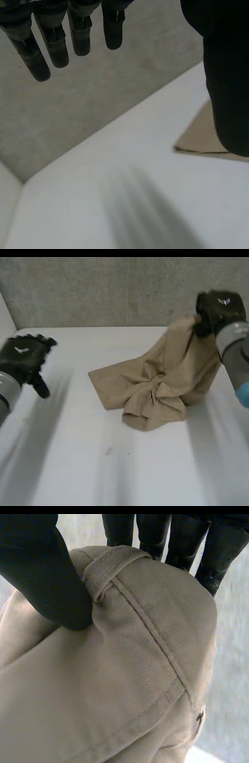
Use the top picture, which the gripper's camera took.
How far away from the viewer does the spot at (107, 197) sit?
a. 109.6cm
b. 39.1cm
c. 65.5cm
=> b.
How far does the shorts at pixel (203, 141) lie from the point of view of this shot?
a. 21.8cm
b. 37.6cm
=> b.
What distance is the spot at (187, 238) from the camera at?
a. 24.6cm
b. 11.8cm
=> a.
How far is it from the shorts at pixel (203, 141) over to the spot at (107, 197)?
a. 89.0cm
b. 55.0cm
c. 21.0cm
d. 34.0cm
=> c.
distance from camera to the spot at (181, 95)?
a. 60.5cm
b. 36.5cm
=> a.
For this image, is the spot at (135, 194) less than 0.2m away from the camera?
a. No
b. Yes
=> a.
